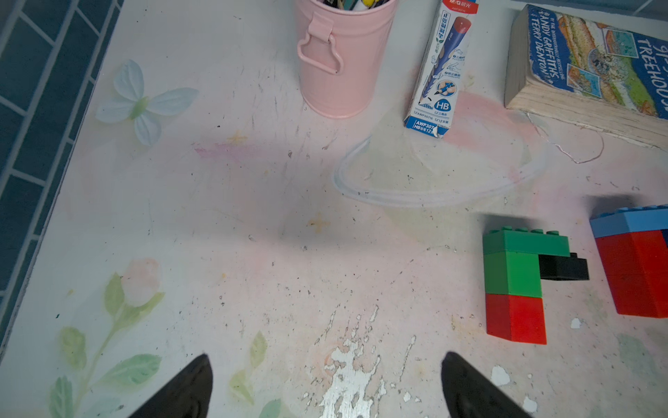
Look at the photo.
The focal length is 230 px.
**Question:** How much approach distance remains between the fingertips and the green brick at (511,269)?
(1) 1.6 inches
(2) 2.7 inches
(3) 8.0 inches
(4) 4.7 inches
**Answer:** (4)

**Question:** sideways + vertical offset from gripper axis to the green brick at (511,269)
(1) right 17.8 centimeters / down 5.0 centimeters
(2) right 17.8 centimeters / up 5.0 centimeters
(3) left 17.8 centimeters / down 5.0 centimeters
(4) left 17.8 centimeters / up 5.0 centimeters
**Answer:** (1)

